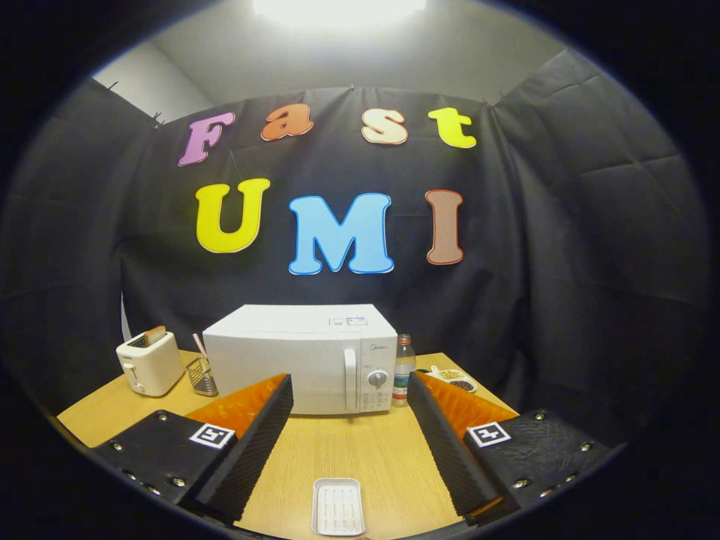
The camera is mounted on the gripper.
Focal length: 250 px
<question>Looking at this photo, what's the depth of the wooden table at (347, 450)?
A: 30 centimetres
B: 66 centimetres
C: 6 centimetres
D: 14 centimetres</question>
<answer>A</answer>
<question>Looking at this photo, what's the depth of pixel (211, 253)?
A: 33 centimetres
B: 8 centimetres
C: 69 centimetres
D: 16 centimetres</question>
<answer>C</answer>
<question>Looking at this photo, what's the depth of pixel (347, 142)?
A: 40 centimetres
B: 70 centimetres</question>
<answer>B</answer>
